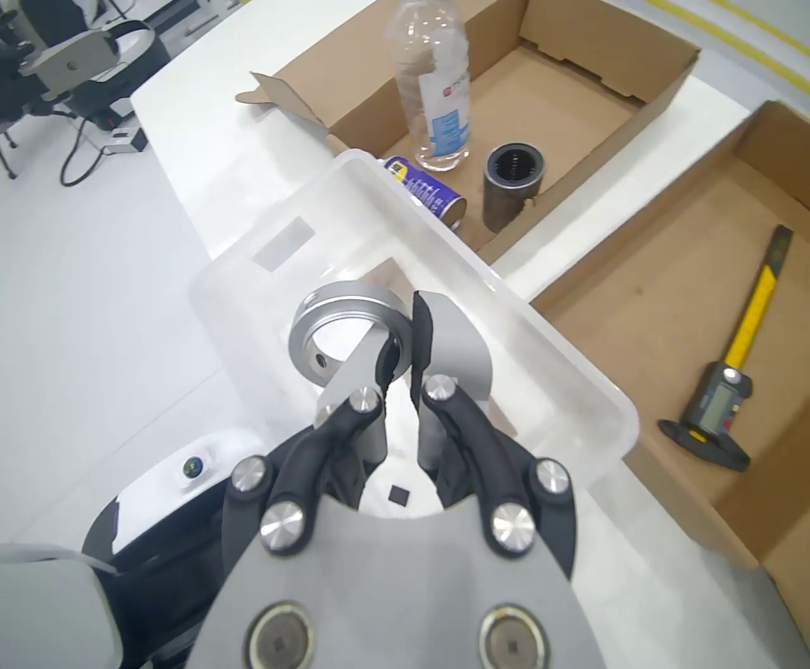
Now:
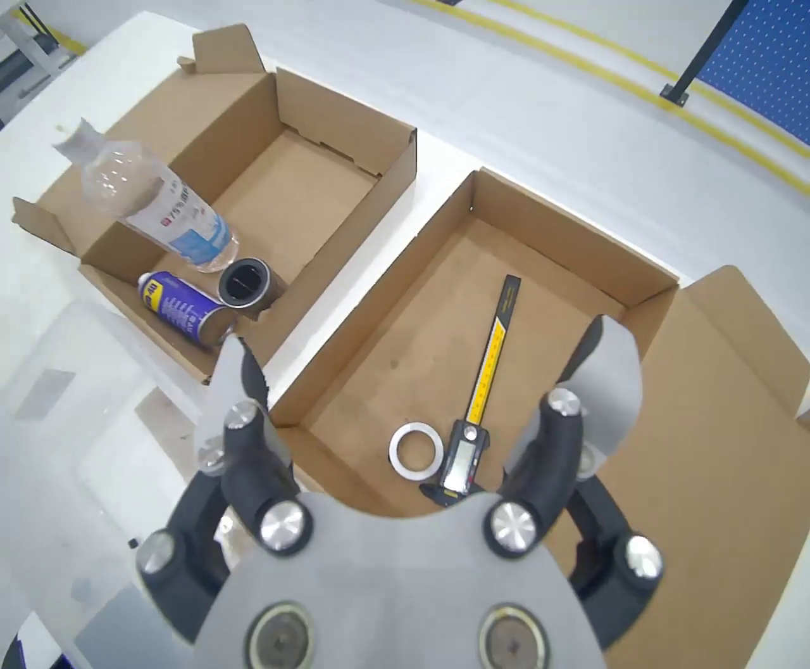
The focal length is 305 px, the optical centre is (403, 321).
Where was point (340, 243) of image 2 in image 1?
[605, 150]
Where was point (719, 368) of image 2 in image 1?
out of view
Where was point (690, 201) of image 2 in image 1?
out of view
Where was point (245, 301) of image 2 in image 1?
[516, 183]
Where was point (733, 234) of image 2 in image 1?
out of view
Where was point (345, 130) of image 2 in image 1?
[606, 45]
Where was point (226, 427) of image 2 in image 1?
on the gripper
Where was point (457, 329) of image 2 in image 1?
[716, 268]
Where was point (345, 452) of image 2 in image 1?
hidden
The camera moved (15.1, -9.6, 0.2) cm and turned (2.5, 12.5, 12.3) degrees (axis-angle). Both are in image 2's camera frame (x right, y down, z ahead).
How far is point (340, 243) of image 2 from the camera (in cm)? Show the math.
In image 1: (605, 150)
Lens distortion: too large to triangulate
Depth by eye ≈ 30.5 cm
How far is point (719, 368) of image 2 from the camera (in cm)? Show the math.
In image 1: out of view, so can't triangulate
Depth by eye ≈ 24.8 cm
